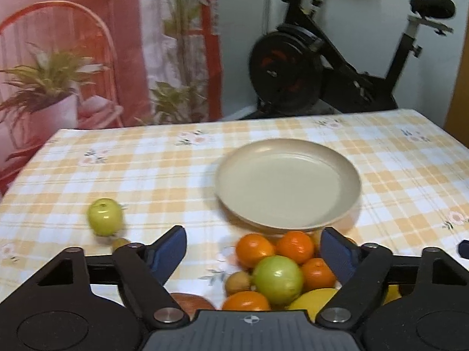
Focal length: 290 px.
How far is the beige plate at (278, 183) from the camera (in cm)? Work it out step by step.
True size ≈ 19.3 cm
Edges: (215, 181), (360, 187)
Size in pixels = √((360 − 215)² + (187 − 181)²) = 145 px
Distance from the camera = focal length × true size / size in pixels = 290 × 19.3 / 145 = 38.6 cm
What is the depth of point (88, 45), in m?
0.595
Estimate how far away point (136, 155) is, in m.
0.468
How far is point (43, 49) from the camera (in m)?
0.483
